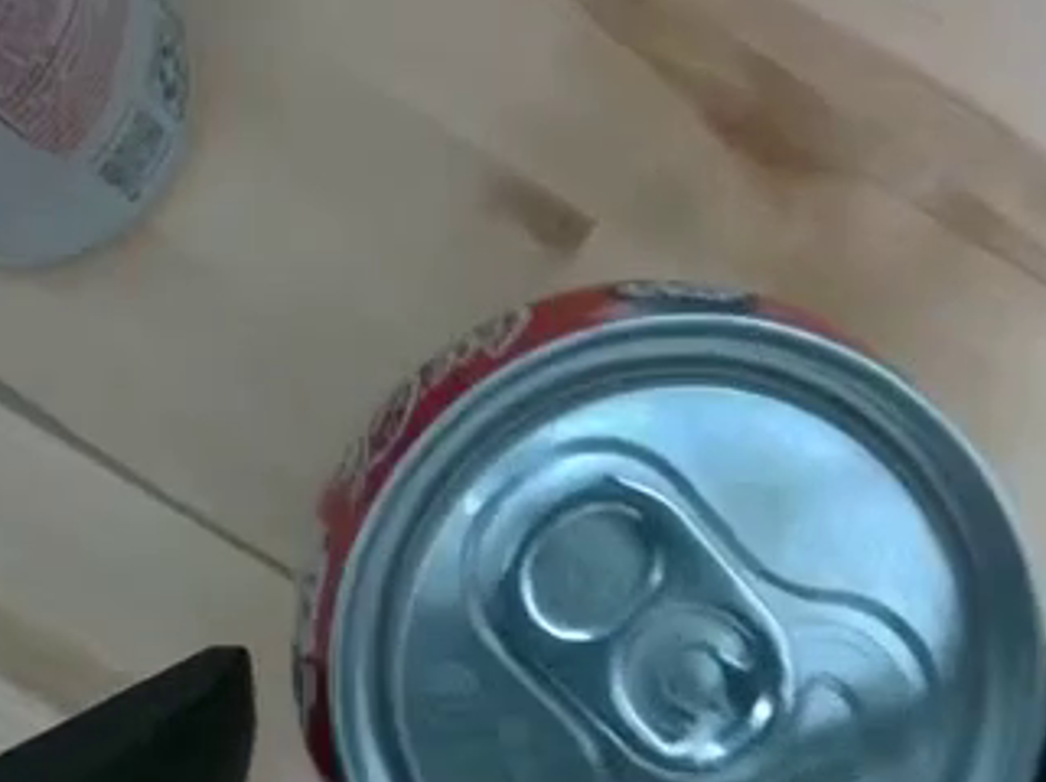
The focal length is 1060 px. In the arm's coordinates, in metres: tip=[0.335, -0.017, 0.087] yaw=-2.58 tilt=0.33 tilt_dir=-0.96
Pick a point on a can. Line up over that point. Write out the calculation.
Can: at (676, 646)
Spot straight below the gripper: (645, 705)
Error right in the picture ≈ 0.002 m
Error up in the picture ≈ 0.008 m
Picture right, in the arm's axes = (cos(yaw), sin(yaw)) = (cos(-2.58), sin(-2.58)) = (-0.846, -0.533)
Picture up, in the arm's axes = (-sin(yaw), cos(yaw)) = (0.533, -0.846)
Move = error right · picture right + error up · picture up = 0.002 · (-0.846, -0.533) + 0.008 · (0.533, -0.846) = (0.003, -0.008) m
Goal = tip + move = (0.335, -0.017) + (0.003, -0.008) = (0.338, -0.025) m
Distance to move = √(0.003² + (-0.008)²) = 0.009 m
Lined up already (within 0.02 m)? 0.009 < 0.02, so yes
